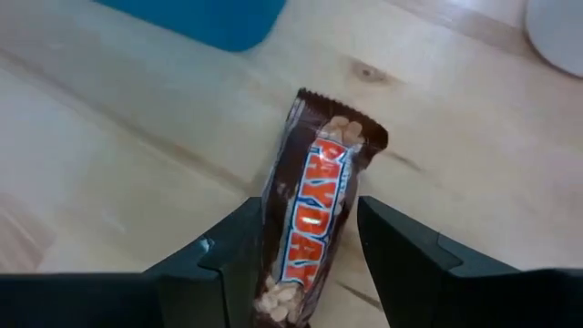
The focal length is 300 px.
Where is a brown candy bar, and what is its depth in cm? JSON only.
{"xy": [332, 141], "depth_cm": 10.3}
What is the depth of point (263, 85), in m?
0.138
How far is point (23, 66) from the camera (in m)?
0.157
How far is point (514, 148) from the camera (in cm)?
11.9
